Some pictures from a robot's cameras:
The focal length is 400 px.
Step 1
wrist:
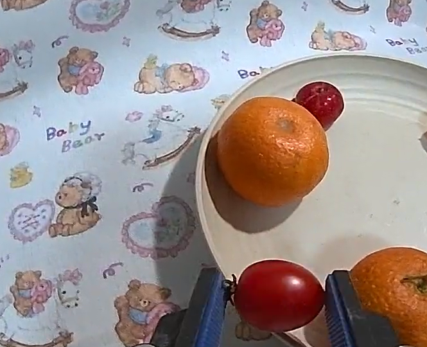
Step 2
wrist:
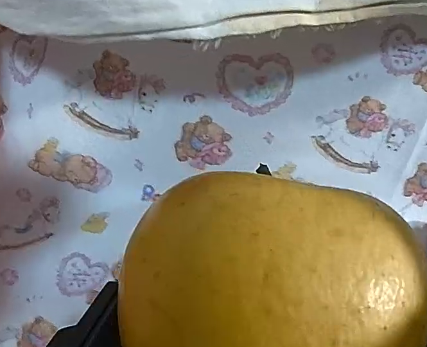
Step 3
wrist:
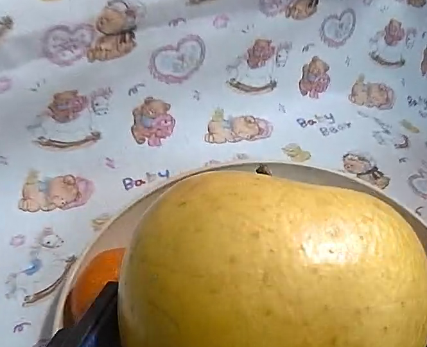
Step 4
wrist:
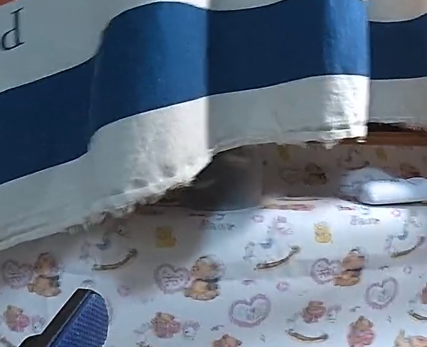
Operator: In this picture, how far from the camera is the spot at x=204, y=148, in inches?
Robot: 10.1 in
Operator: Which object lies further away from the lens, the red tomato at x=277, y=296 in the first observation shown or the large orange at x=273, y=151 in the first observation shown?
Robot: the large orange
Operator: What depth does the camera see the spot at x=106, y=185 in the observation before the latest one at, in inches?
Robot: 9.5 in
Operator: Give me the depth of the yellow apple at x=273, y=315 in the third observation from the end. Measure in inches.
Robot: 2.6 in
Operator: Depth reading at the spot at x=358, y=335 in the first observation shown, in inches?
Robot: 3.2 in
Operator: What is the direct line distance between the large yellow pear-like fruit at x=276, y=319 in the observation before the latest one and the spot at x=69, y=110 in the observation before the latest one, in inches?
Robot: 7.5 in
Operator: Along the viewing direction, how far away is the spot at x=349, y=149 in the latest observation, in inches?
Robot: 18.5 in
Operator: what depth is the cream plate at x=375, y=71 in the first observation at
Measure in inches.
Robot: 8.9 in
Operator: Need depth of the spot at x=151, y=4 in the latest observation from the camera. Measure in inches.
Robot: 8.5 in
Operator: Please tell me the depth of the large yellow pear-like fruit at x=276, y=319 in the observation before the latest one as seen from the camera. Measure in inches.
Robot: 2.5 in
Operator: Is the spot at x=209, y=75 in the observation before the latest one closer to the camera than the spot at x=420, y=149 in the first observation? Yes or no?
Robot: no
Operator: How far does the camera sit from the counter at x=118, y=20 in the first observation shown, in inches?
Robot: 8.7 in
